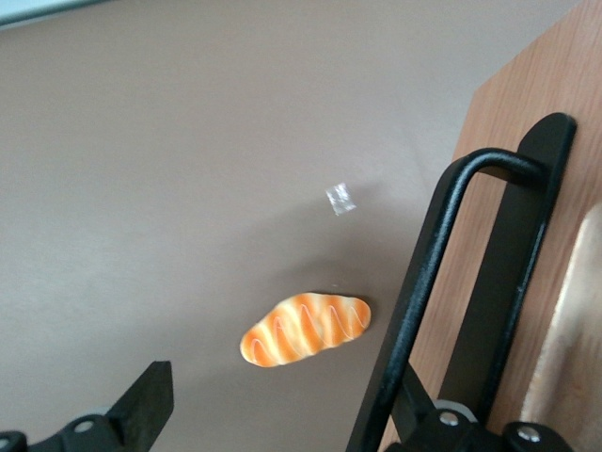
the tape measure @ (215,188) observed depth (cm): Not found.
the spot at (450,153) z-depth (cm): 40.0
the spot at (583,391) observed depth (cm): 10.6
